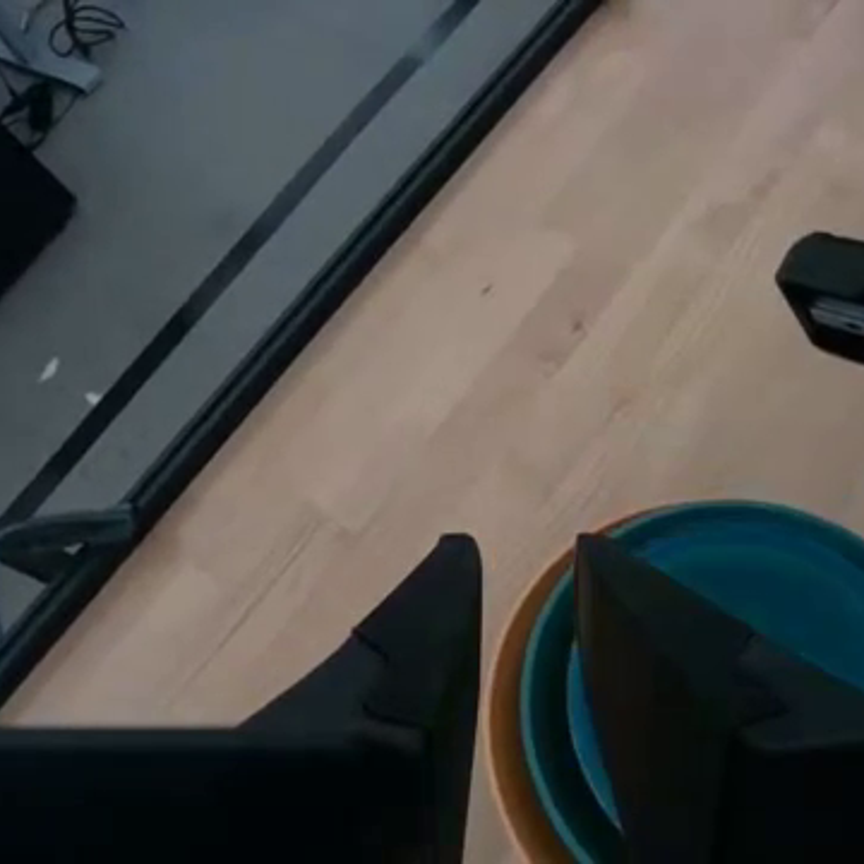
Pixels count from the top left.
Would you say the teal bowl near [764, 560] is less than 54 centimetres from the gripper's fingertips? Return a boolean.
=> true
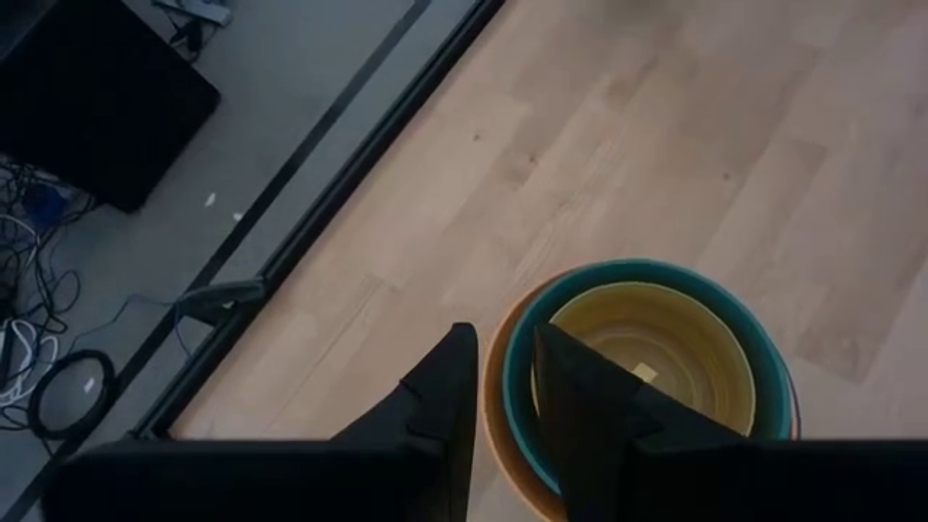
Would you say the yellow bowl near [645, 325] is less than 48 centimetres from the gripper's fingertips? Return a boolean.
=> true
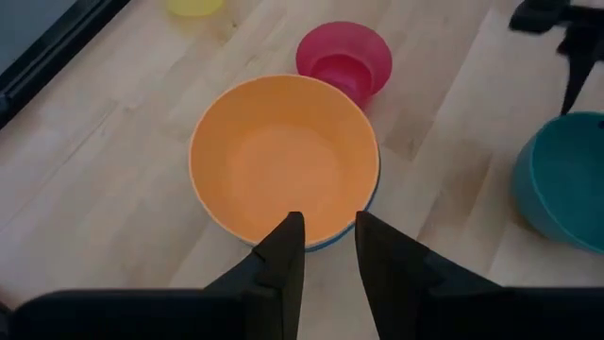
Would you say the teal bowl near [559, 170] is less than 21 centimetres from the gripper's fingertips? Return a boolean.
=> false
